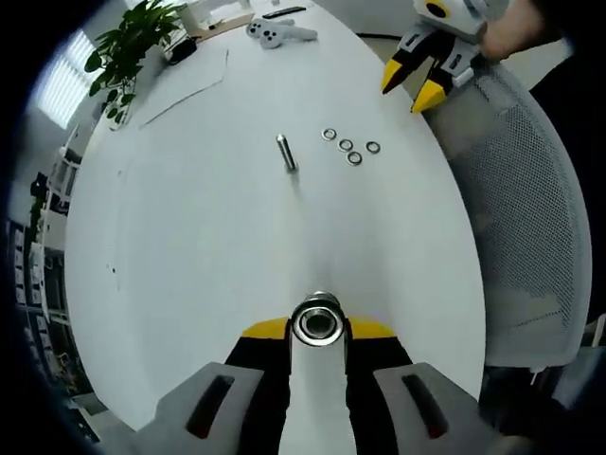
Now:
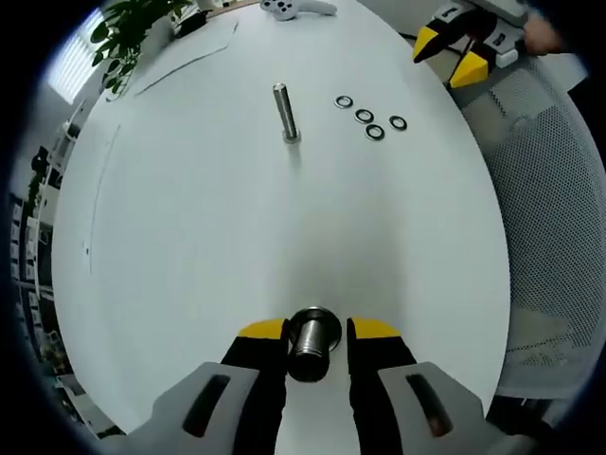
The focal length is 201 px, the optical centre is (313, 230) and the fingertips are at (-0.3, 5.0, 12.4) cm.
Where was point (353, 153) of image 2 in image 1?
[340, 178]
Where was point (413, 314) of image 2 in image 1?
[403, 311]
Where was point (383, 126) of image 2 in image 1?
[360, 152]
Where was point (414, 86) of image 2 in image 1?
[386, 111]
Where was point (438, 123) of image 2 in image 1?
[408, 143]
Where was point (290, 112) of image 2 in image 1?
[289, 154]
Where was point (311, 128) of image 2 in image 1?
[306, 160]
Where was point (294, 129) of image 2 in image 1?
[293, 164]
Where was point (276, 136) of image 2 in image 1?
[278, 168]
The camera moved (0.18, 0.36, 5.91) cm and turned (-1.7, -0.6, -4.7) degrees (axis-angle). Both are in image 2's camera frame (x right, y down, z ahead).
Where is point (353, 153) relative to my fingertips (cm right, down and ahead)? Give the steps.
Same point in image 1: (340, 178)
Lens distortion: too large to triangulate
Depth ≈ 16.3 cm
Right of the camera ≈ 3.5 cm
Down from the camera ≈ -6.6 cm
From the fingertips = (right, down, depth) - fingertips = (3.5, -6.6, 16.3) - (-0.3, 5.0, 12.4) = (3.8, -11.6, 3.9) cm
Between the fingers? no
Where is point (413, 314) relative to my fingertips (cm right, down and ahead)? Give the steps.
Same point in image 1: (403, 311)
Lens distortion: too large to triangulate
Depth ≈ 13.6 cm
Right of the camera ≈ 8.0 cm
Down from the camera ≈ 6.7 cm
From the fingertips = (right, down, depth) - fingertips = (8.0, 6.7, 13.6) - (-0.3, 5.0, 12.4) = (8.3, 1.7, 1.2) cm
Between the fingers? no
